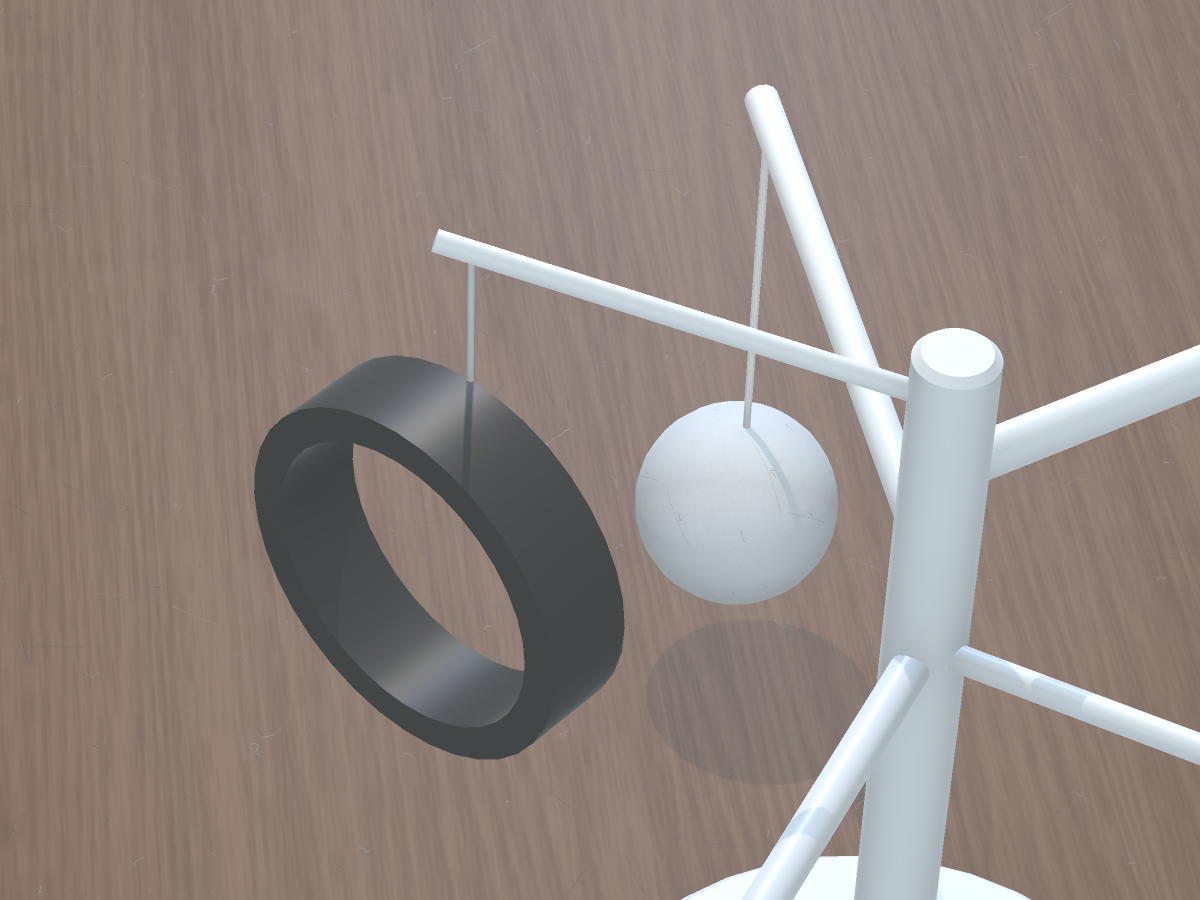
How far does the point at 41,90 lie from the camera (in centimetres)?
139.4

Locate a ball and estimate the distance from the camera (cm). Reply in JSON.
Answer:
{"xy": [736, 503], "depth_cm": 113.2}

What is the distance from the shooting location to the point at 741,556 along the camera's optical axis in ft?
3.73

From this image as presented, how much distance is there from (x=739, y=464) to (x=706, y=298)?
0.647ft

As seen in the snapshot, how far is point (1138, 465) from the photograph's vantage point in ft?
4.17

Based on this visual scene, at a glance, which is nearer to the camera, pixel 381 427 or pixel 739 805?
pixel 381 427

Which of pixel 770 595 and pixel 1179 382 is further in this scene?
pixel 770 595

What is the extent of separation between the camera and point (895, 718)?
94.5cm

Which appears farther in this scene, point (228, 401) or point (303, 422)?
point (228, 401)

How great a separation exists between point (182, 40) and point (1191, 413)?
0.37 metres

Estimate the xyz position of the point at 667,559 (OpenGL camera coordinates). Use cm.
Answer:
(1.9, -3.0, -114.7)

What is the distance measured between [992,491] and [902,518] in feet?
1.08

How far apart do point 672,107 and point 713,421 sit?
0.900 ft

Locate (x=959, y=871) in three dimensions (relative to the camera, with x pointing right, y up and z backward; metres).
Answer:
(0.098, -0.115, -1.130)

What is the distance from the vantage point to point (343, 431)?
0.93 metres

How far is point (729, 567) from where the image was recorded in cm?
113.8

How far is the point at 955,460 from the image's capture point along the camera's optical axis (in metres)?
0.92

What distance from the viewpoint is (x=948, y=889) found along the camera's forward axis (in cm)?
112.4
